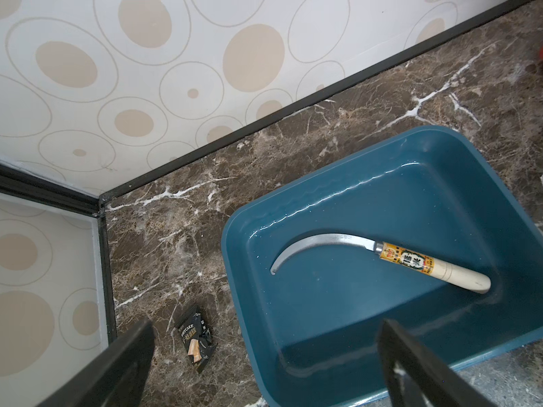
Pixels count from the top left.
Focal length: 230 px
Input: The surface at [506, 146] and the surface at [80, 258]: distance?
Output: About 0.770 m.
Input: the surface at [72, 226] vs the surface at [448, 141], which is further away
Output: The surface at [72, 226].
Input: At what distance from the camera does the surface at [60, 282] appear?
Output: About 0.398 m.
Input: How far from the camera would you say the surface at [511, 88] is?
Output: About 0.374 m.
Input: Distance to the surface at [80, 258] exceeds distance to the surface at [17, 272] by how much?
Output: About 0.104 m.
Input: What's the camera depth reading for the surface at [506, 146]?
Output: About 0.353 m.
Input: Tell me how far it is between the surface at [17, 272] and the surface at [60, 282].
Output: About 0.064 m.
